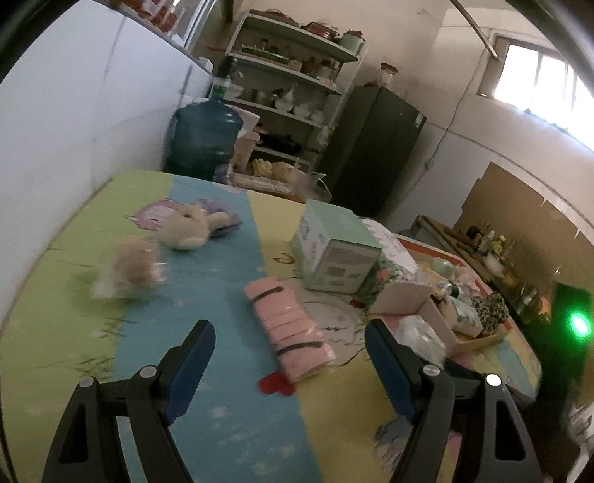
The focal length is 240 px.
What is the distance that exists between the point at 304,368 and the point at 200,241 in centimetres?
14.7

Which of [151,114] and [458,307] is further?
[151,114]

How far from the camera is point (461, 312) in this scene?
272mm

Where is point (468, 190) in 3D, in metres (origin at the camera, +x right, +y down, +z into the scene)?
(1.355, -0.433, 1.495)

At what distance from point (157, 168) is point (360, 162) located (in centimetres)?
160.7

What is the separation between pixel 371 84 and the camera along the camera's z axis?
1.670m

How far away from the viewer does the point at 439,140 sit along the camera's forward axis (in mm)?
1764

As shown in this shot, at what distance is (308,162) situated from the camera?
1.992 m

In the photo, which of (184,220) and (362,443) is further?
(184,220)

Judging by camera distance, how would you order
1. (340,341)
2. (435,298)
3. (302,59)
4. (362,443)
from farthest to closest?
1. (302,59)
2. (435,298)
3. (340,341)
4. (362,443)

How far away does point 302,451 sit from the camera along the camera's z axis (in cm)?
10.7

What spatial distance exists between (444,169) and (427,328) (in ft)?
6.741

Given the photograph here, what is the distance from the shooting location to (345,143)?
1888 millimetres

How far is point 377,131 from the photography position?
1.720 metres

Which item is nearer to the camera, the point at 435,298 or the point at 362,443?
the point at 362,443

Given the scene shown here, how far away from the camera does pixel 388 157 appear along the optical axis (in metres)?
1.870

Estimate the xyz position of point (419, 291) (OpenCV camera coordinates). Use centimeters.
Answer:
(14.2, 5.6, 24.4)

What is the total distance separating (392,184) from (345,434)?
86.74 inches

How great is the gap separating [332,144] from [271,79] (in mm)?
821

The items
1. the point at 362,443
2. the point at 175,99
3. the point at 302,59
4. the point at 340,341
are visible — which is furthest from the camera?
the point at 302,59

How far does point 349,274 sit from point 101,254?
254 mm

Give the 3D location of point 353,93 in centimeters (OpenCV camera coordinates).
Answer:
(53.1, -140.3, 188.4)

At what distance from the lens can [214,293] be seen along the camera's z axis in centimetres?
19.4
